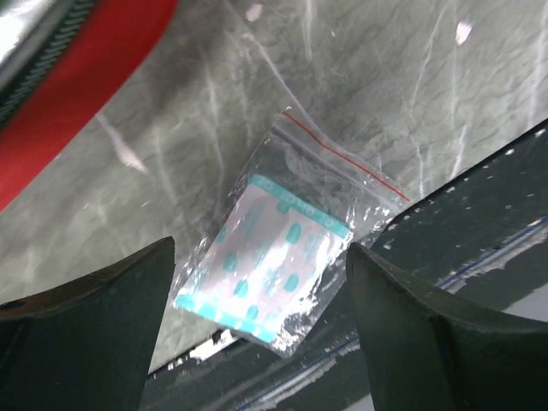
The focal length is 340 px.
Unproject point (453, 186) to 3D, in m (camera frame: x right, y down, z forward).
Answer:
(0.108, -0.013, 0.200)

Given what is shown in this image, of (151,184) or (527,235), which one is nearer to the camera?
(151,184)

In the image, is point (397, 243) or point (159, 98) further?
point (397, 243)

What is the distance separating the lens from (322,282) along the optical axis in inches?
8.09

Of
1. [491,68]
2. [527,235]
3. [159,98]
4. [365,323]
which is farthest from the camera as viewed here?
[527,235]

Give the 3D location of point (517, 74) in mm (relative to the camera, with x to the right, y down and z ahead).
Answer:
(134, -73, 182)

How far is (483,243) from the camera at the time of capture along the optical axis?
219 millimetres

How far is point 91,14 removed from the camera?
0.427ft

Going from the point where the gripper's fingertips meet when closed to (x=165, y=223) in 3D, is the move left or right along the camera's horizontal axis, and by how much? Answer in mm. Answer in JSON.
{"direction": "left", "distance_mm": 51}

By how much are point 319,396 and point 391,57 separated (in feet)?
0.737

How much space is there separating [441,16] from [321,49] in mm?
63

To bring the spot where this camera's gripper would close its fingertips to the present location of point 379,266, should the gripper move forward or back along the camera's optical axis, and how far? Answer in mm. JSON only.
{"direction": "back", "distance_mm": 40}

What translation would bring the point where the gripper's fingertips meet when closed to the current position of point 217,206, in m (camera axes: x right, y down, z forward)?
(-0.024, -0.018, 0.029)

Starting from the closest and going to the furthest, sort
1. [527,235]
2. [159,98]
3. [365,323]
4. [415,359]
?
1. [415,359]
2. [365,323]
3. [159,98]
4. [527,235]

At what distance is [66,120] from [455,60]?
0.626 ft

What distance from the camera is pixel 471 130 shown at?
0.189 metres

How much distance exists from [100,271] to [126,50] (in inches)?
3.72

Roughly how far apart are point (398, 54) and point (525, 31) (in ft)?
0.234

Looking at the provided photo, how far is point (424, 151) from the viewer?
0.619 feet

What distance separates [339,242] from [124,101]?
136 millimetres

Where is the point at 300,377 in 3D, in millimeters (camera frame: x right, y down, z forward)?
(19, 117, 230)

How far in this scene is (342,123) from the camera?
0.174 metres

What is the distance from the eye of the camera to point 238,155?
6.71 inches

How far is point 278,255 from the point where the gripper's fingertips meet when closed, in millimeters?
47

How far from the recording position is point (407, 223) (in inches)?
8.00

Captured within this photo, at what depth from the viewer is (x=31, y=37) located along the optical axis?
12.8cm

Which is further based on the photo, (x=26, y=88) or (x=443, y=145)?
(x=443, y=145)
